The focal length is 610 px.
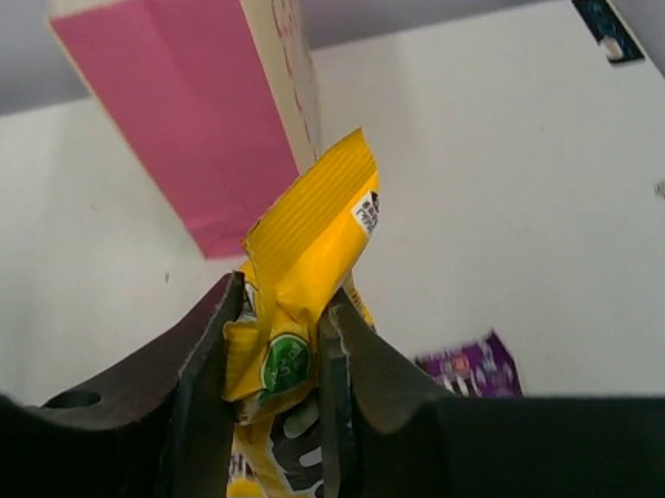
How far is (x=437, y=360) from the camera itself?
45.9 centimetres

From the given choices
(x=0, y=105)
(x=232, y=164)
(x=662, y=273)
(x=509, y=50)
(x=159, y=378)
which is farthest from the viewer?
(x=0, y=105)

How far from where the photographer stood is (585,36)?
622 mm

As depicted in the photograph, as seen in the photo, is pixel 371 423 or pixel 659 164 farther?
pixel 659 164

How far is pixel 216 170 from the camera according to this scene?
0.422 m

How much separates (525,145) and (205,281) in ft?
1.032

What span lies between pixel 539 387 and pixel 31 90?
2.069ft

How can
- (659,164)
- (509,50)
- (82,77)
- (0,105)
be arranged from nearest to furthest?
1. (82,77)
2. (659,164)
3. (509,50)
4. (0,105)

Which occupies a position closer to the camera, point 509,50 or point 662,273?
point 662,273

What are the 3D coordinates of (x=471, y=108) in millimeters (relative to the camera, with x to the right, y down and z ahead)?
(135, -137, 590)

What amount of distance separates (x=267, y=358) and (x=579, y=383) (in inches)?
15.23

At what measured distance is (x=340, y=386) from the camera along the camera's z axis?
0.083 meters

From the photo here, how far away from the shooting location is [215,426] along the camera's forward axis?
92 millimetres

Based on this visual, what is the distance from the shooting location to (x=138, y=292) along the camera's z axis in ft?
1.721

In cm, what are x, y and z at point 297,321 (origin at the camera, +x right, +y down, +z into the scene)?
(-0.7, 1.4, 12.1)

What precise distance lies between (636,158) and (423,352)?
26.4 cm

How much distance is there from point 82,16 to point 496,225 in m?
0.359

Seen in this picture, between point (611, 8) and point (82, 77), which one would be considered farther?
point (611, 8)

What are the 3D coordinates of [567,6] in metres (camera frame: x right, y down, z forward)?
(0.253, -0.262, 0.648)

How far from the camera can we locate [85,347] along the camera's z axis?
1.649 ft

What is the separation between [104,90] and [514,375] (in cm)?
33.8

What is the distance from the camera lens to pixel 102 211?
1.886 ft

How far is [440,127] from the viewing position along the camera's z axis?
582mm
